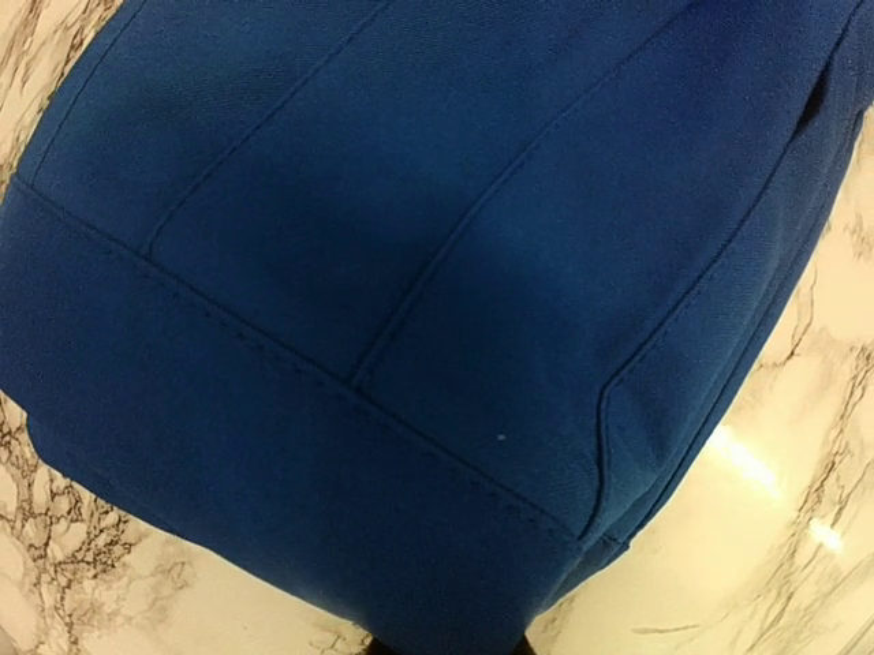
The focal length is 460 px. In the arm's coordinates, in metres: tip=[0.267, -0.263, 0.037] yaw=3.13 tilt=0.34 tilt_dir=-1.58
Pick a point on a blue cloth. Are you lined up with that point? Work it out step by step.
Blue cloth: pixel (392, 296)
Spot straight below the gripper: (450, 529)
Error right in the image ≈ -0.012 m
Error up in the image ≈ 0.061 m
Image right, in the arm's axes = (cos(yaw), sin(yaw)) = (cos(3.13), sin(3.13)) = (-1.000, 0.012)
Image up, in the arm's axes = (-sin(yaw), cos(yaw)) = (-0.012, -1.000)
Move = error right · image right + error up · image up = -0.012 · (-1.000, 0.012) + 0.061 · (-0.012, -1.000) = (0.011, -0.061) m
Target = tip + move = (0.267, -0.263) + (0.011, -0.061) = (0.278, -0.324) m
Distance to move = √(0.011² + (-0.061)²) = 0.062 m
Lined up (within 0.02 m)? 0.062 ≥ 0.02, so no
